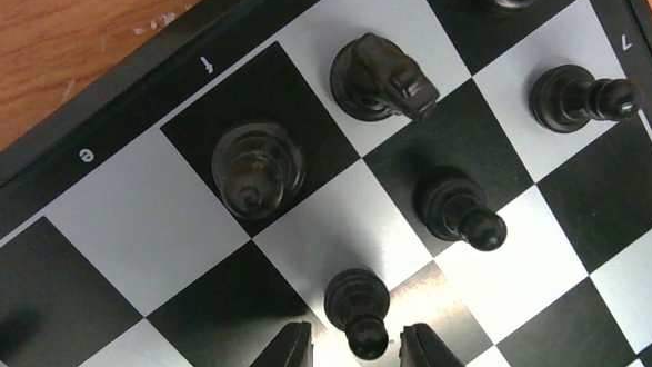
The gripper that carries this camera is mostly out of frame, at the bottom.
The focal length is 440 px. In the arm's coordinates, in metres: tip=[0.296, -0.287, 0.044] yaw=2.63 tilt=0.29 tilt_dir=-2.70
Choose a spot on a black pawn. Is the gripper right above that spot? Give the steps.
Black pawn: at (357, 298)
Where the gripper would land: (352, 333)
Offset right in the picture ≈ 0.000 m
Offset up in the picture ≈ 0.010 m
Picture right, in the arm's axes = (cos(yaw), sin(yaw)) = (cos(2.63), sin(2.63)) = (-0.872, 0.490)
Picture up, in the arm's axes = (-sin(yaw), cos(yaw)) = (-0.490, -0.872)
Move = offset right · picture right + offset up · picture up = 0.000 · (-0.872, 0.490) + 0.010 · (-0.490, -0.872) = (-0.005, -0.009) m
New position = tip + move = (0.296, -0.287) + (-0.005, -0.009) = (0.291, -0.296) m
Length of the move = √((-0.005)² + (-0.009)²) = 0.010 m
Lined up (within 0.02 m)? 0.010 < 0.02, so yes
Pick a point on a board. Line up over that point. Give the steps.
Board: at (144, 296)
Where the gripper would land: (352, 333)
Offset right in the picture ≈ -0.047 m
Offset up in the picture ≈ 0.009 m
Picture right, in the arm's axes = (cos(yaw), sin(yaw)) = (cos(2.63), sin(2.63)) = (-0.872, 0.490)
Picture up, in the arm's axes = (-sin(yaw), cos(yaw)) = (-0.490, -0.872)
Move = offset right · picture right + offset up · picture up = -0.047 · (-0.872, 0.490) + 0.009 · (-0.490, -0.872) = (0.037, -0.031) m
New position = tip + move = (0.296, -0.287) + (0.037, -0.031) = (0.333, -0.318) m
Length of the move = √(0.037² + (-0.031)²) = 0.048 m
Lined up already (within 0.02 m)? 0.048 ≥ 0.02, so no
